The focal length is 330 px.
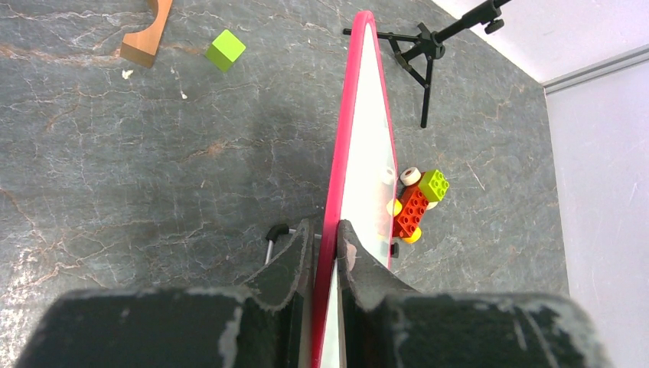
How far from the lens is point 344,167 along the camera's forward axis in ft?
0.472

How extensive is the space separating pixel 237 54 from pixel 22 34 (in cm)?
16.0

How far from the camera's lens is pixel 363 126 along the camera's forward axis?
17.8 cm

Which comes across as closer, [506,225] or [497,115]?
[506,225]

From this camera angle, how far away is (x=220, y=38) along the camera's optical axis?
12.34 inches

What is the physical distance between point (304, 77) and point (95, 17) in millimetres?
207

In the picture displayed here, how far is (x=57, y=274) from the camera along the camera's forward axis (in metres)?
0.234

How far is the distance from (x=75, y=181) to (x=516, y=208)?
2.322ft

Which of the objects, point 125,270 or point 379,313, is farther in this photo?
point 125,270

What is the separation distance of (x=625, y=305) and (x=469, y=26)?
71.0cm

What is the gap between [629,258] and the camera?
0.711m

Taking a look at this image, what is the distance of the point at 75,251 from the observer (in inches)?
9.53

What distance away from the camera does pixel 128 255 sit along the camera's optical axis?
0.261m

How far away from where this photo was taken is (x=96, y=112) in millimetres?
264

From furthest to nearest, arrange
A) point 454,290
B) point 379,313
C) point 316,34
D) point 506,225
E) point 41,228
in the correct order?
point 506,225 > point 454,290 > point 316,34 > point 41,228 > point 379,313

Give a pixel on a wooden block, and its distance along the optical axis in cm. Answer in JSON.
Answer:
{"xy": [146, 34], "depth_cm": 27.5}

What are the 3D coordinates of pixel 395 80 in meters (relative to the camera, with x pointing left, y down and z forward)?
(-0.099, -0.158, 0.497)

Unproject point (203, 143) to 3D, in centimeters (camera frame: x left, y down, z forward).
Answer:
(11.9, -3.9, 31.1)
